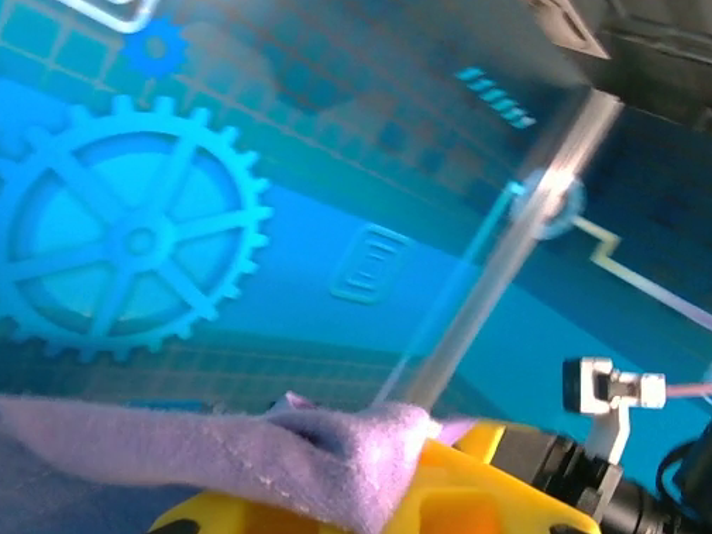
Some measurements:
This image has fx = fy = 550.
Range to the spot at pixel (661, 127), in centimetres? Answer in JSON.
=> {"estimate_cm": 81.3}
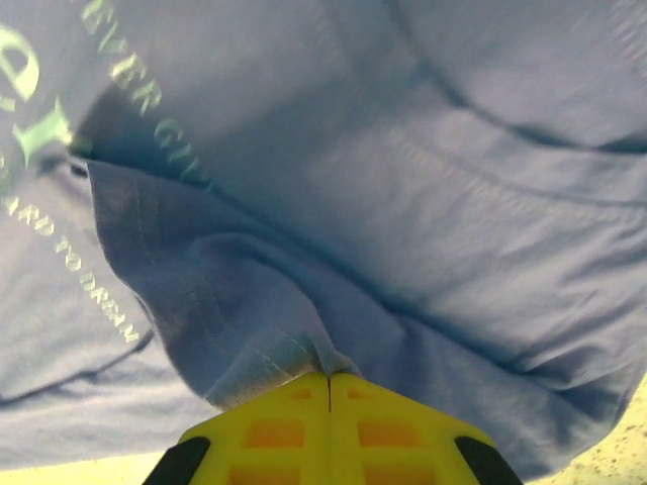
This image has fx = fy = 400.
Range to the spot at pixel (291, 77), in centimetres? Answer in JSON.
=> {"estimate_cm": 13.4}
